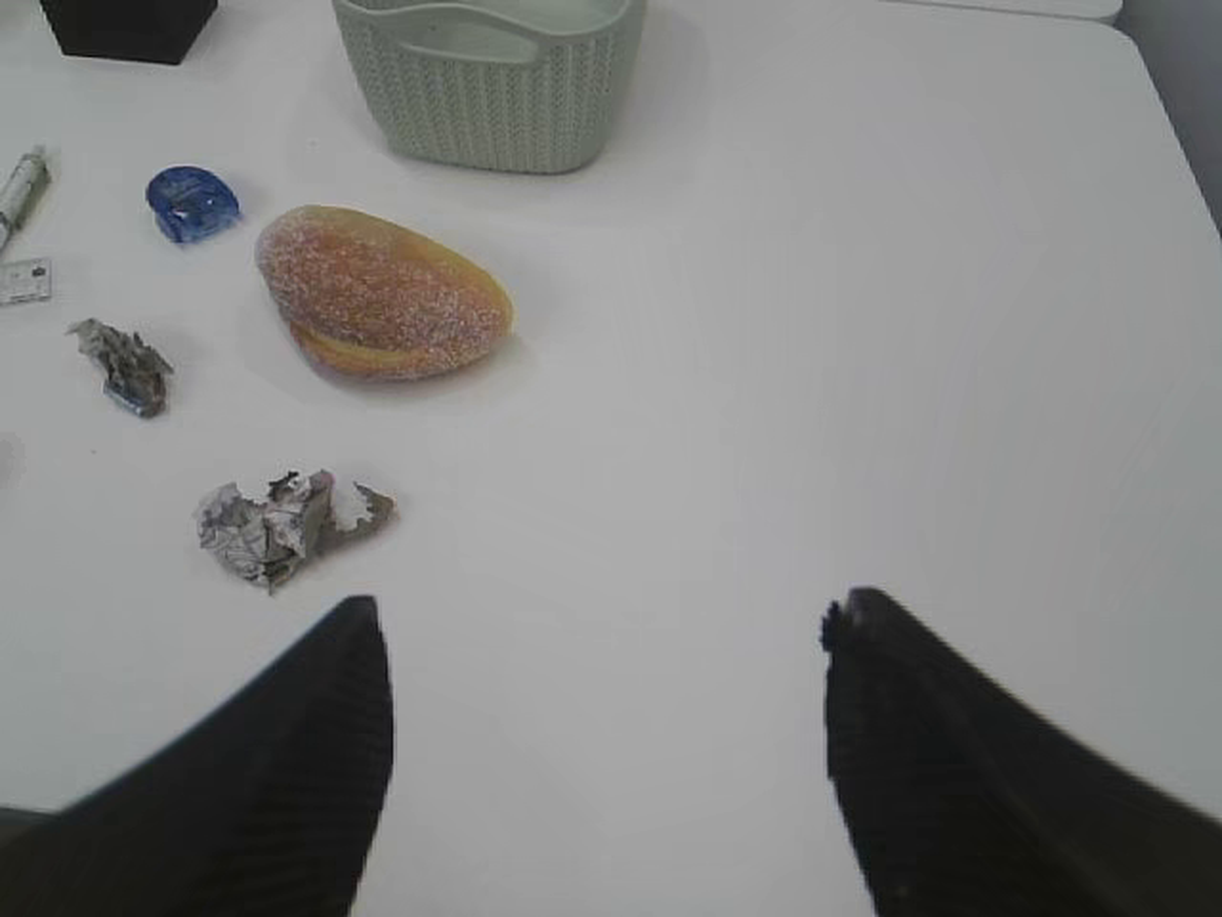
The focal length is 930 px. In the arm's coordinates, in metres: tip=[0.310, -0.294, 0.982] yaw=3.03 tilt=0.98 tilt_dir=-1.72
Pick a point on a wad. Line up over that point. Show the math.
Wad: at (277, 522)
Spot straight below the gripper: (558, 858)
Gap right in the picture ≈ -0.109 m
Gap up in the picture ≈ 0.117 m
Picture right, in the arm's axes = (cos(yaw), sin(yaw)) = (cos(3.03), sin(3.03)) = (-0.994, 0.111)
Picture up, in the arm's axes = (-sin(yaw), cos(yaw)) = (-0.111, -0.994)
Move = gap right × picture right + gap up × picture up = -0.109 × (-0.994, 0.111) + 0.117 × (-0.111, -0.994) = (0.095, -0.128) m
Goal = tip + move = (0.310, -0.294) + (0.095, -0.128) = (0.405, -0.422) m
Length of the move = √(0.095² + (-0.128)²) = 0.159 m
Lined up to begin with (within 0.02 m)? 0.159 ≥ 0.02, so no
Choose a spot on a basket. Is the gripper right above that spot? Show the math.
Basket: at (487, 86)
Spot straight below the gripper: (558, 858)
Gap right in the picture ≈ -0.041 m
Gap up in the picture ≈ 0.336 m
Picture right, in the arm's axes = (cos(yaw), sin(yaw)) = (cos(3.03), sin(3.03)) = (-0.994, 0.111)
Picture up, in the arm's axes = (-sin(yaw), cos(yaw)) = (-0.111, -0.994)
Move = gap right × picture right + gap up × picture up = -0.041 × (-0.994, 0.111) + 0.336 × (-0.111, -0.994) = (0.003, -0.339) m
Goal = tip + move = (0.310, -0.294) + (0.003, -0.339) = (0.313, -0.633) m
Length of the move = √(0.003² + (-0.339)²) = 0.339 m
Lined up (within 0.02 m)? 0.339 ≥ 0.02, so no
